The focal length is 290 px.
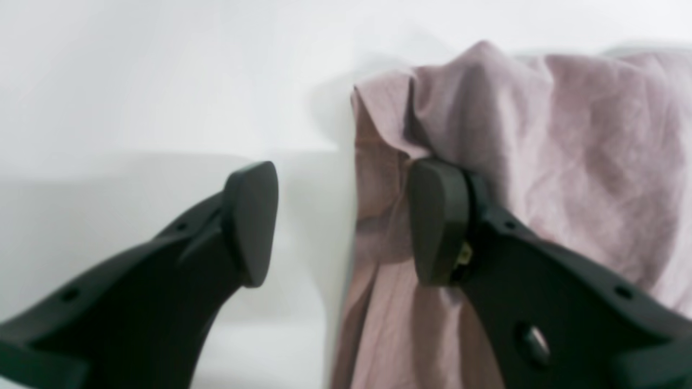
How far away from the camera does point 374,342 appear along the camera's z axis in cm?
12.4

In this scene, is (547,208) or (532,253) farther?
(547,208)

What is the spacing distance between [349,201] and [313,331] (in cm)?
6.6

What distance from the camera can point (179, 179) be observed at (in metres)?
0.129

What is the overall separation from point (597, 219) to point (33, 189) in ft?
0.810

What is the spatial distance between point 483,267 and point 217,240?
73 millimetres

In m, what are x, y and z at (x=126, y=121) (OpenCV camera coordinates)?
(-0.097, -0.033, 0.126)

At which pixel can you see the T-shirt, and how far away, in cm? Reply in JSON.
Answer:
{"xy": [567, 162], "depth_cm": 11.5}

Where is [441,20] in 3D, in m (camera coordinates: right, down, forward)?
(0.035, -0.069, 0.114)

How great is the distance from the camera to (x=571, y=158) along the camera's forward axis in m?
0.114

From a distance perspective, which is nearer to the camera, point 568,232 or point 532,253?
point 532,253

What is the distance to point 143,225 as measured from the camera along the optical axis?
0.438 ft

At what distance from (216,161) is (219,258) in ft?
0.200

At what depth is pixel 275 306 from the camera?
0.139 metres

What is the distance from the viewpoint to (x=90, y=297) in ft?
0.171

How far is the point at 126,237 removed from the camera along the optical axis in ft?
0.442

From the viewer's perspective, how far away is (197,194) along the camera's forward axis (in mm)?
130
